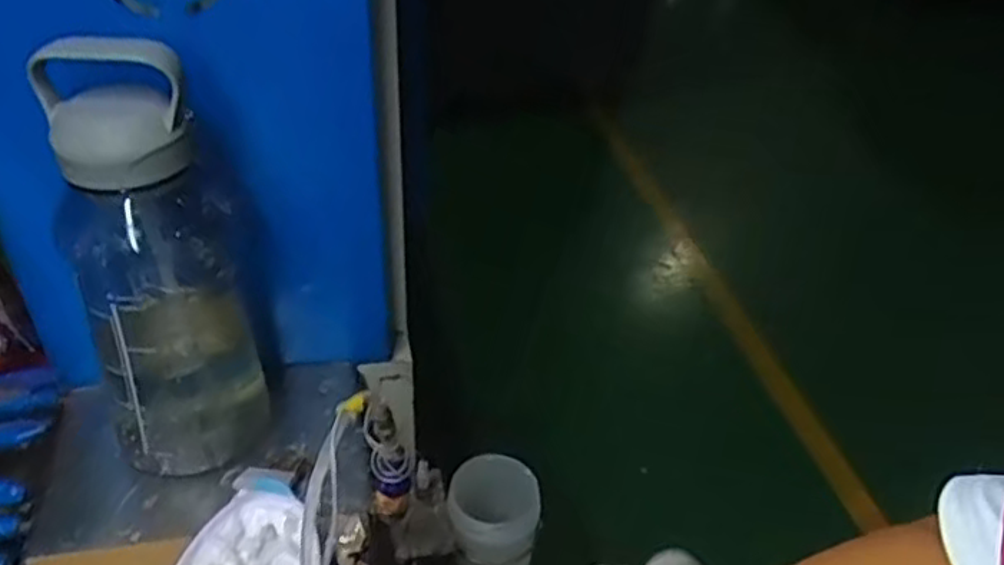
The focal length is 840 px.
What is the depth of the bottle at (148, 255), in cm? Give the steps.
Edge pixels: (83, 35), (216, 470)
Actual span ≈ 31.2 cm
Apparent span = √((216 - 83)² + (470 - 35)²) = 455 px
Distance from the camera = focal length × actual span / apparent span = 840 × 31.2 / 455 = 57.6 cm
